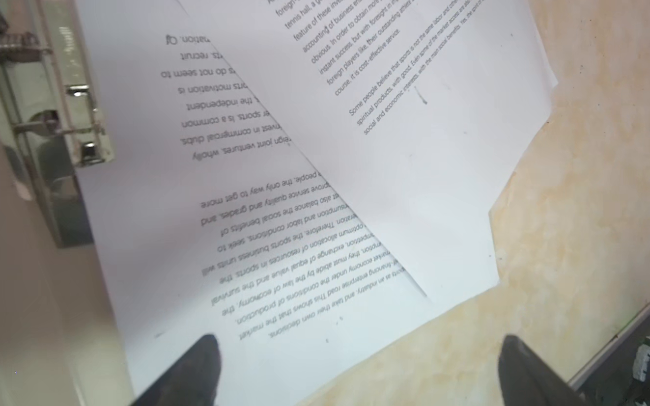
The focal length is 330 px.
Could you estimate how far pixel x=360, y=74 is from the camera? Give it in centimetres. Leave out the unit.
17.5
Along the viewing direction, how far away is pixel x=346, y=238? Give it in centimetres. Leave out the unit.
18.2
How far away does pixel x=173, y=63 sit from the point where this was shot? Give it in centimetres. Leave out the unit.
13.8
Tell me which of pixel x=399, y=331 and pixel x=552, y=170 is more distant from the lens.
pixel x=552, y=170
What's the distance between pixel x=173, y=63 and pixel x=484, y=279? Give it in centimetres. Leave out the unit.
22.0
